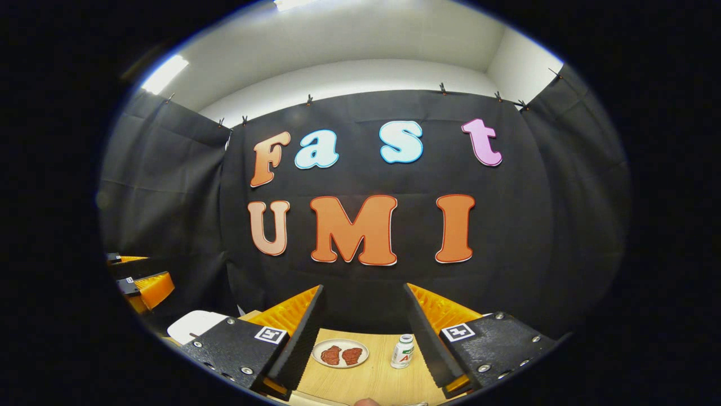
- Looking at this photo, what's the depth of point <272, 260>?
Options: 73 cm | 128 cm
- 73 cm
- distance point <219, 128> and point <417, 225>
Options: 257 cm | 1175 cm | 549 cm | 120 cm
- 120 cm
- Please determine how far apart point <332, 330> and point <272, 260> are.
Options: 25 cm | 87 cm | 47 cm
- 47 cm
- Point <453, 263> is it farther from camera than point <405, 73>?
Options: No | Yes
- No
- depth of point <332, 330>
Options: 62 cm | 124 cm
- 62 cm
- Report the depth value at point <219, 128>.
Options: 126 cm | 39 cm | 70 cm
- 70 cm
